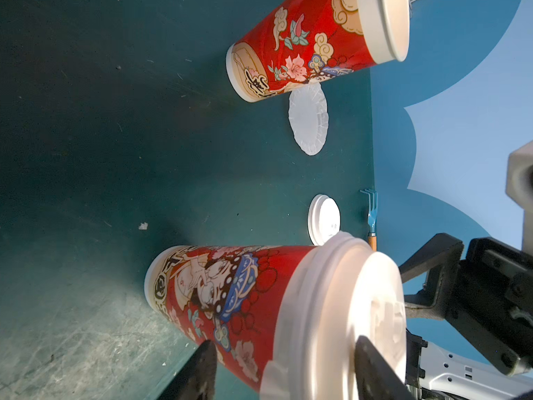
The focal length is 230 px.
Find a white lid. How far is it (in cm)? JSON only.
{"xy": [324, 211], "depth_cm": 40.5}
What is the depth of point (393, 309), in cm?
11.7
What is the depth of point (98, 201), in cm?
17.0
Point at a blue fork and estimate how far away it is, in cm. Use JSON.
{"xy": [373, 201], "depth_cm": 60.6}
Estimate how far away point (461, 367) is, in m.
0.380
